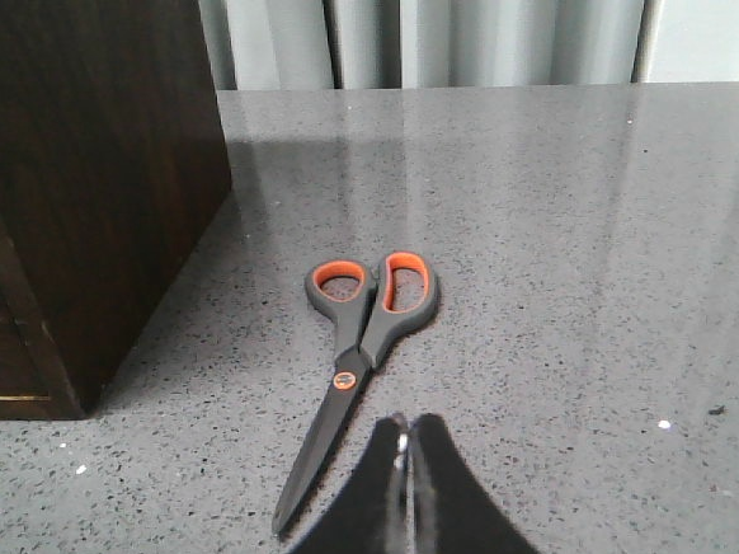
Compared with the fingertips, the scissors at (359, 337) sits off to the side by 1 inch to the left.
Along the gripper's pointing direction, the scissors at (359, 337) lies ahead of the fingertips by 8 inches.
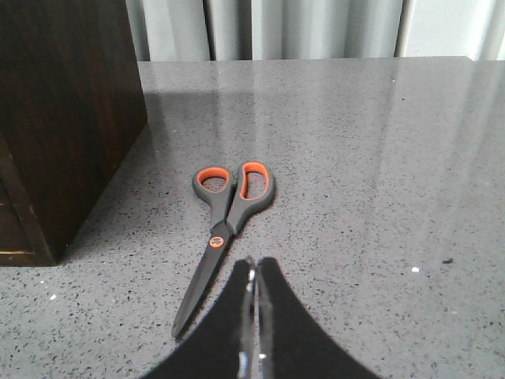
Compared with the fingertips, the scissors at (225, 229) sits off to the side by 1 inch to the left.
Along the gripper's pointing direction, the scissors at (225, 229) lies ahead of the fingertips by 7 inches.
